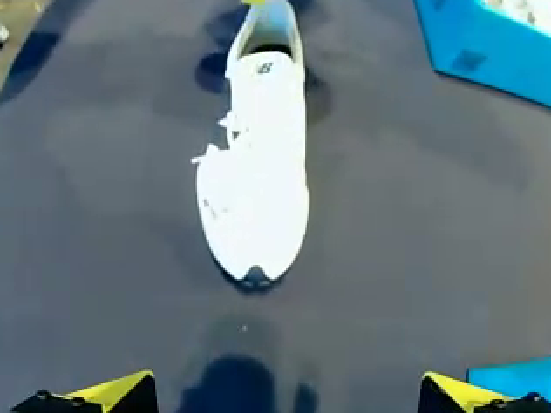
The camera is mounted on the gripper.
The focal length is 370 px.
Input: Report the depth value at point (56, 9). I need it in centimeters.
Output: 48.4 cm
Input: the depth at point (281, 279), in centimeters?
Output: 36.0 cm
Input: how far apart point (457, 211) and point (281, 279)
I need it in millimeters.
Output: 227 mm
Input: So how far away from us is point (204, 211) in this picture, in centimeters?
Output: 33.1 cm
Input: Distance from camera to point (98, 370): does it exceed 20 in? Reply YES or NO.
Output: NO
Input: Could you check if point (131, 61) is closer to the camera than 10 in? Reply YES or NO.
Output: NO
